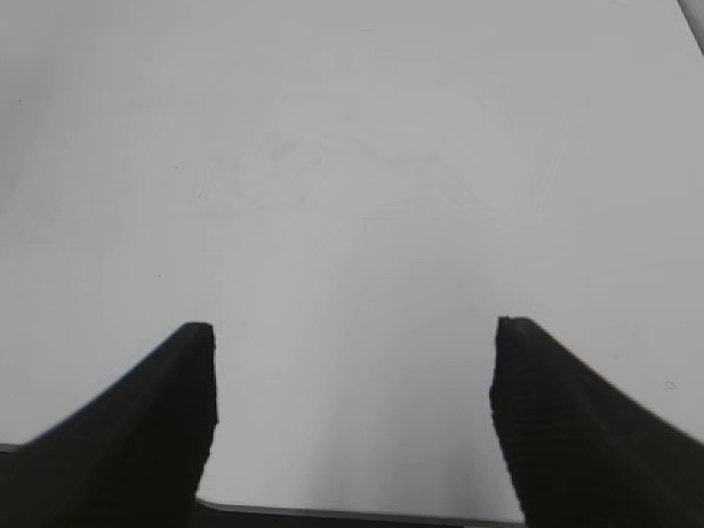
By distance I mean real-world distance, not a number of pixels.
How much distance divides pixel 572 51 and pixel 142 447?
0.576m

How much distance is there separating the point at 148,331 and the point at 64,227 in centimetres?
11.5

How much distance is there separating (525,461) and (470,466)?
0.821ft

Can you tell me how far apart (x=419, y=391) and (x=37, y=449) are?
30.2 centimetres

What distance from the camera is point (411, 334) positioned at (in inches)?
15.17

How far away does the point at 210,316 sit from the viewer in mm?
392

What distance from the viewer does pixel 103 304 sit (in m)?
0.397

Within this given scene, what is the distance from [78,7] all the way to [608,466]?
0.662 m

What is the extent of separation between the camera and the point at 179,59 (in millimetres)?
545

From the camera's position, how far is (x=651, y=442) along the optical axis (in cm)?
7.6

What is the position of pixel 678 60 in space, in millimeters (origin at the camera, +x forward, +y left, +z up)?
(549, -308, 192)

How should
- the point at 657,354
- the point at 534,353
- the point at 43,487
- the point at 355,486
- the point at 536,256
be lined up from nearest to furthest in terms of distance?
1. the point at 43,487
2. the point at 534,353
3. the point at 355,486
4. the point at 657,354
5. the point at 536,256

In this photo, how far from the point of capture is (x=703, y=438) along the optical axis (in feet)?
1.143

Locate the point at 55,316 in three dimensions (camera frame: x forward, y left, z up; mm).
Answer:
(392, 193, -34)

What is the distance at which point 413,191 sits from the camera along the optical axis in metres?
0.455

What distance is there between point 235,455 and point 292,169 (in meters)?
0.223

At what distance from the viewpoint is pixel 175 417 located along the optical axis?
0.099 meters

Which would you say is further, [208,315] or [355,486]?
[208,315]

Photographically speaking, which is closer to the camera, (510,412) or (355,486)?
(510,412)

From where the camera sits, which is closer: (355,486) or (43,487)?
(43,487)

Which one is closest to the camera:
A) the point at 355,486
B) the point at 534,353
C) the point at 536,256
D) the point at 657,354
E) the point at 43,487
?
the point at 43,487

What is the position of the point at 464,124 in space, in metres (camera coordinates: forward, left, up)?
(0.499, -0.097, 0.120)

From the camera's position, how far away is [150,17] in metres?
0.582
